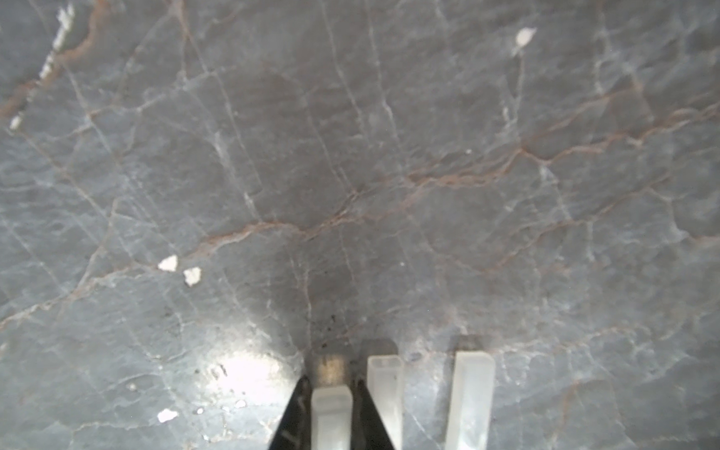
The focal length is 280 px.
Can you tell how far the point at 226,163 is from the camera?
Approximately 7.3 centimeters.

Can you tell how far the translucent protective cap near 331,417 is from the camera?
Approximately 7.9 centimeters.

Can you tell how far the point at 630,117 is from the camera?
Approximately 8.4 centimeters.

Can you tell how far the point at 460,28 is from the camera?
Approximately 7.3 centimeters.

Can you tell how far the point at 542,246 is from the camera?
Approximately 9.1 centimeters.

